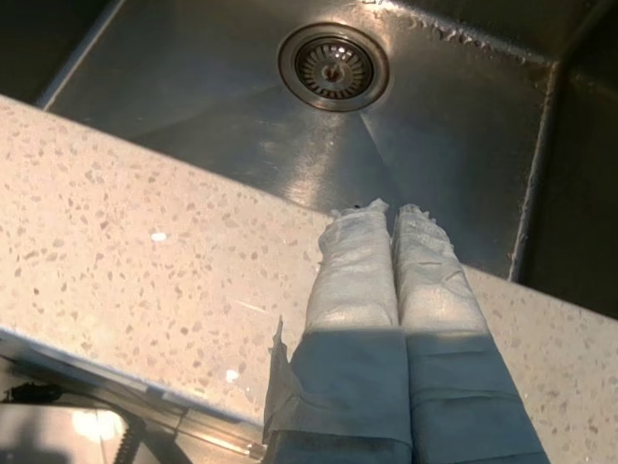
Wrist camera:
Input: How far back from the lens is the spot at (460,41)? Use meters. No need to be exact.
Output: Estimated at 0.61 meters.
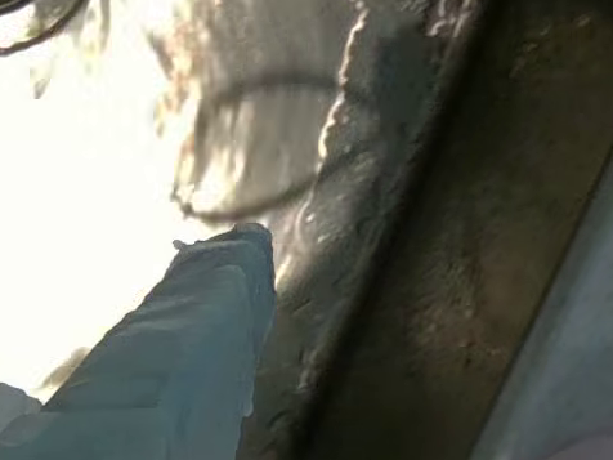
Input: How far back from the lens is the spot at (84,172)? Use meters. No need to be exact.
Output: Estimated at 0.47 meters.
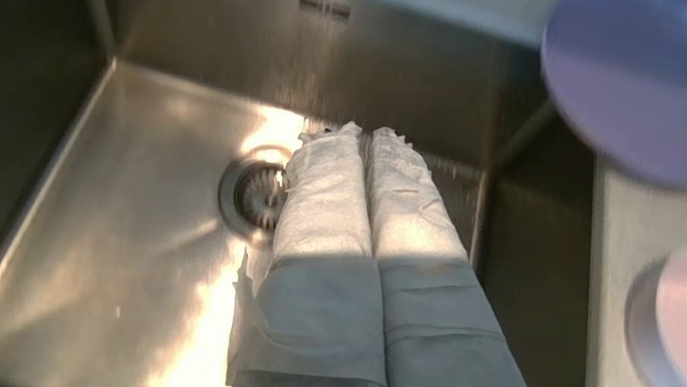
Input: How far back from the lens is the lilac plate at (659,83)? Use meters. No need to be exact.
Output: Estimated at 0.49 meters.
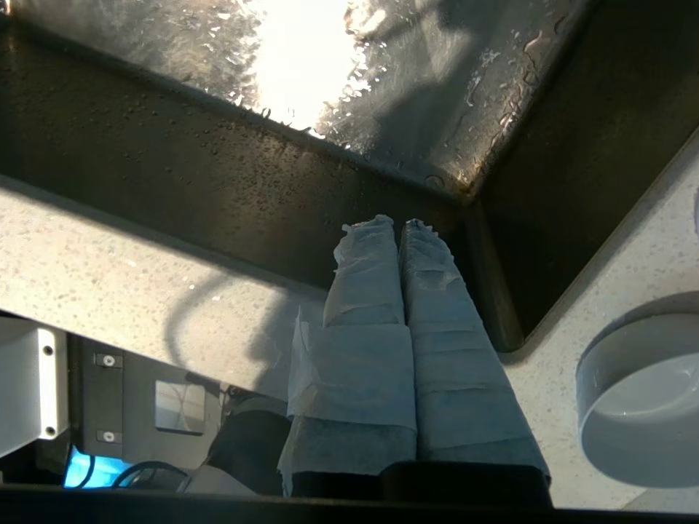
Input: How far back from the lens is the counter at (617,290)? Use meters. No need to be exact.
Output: Estimated at 0.27 meters.
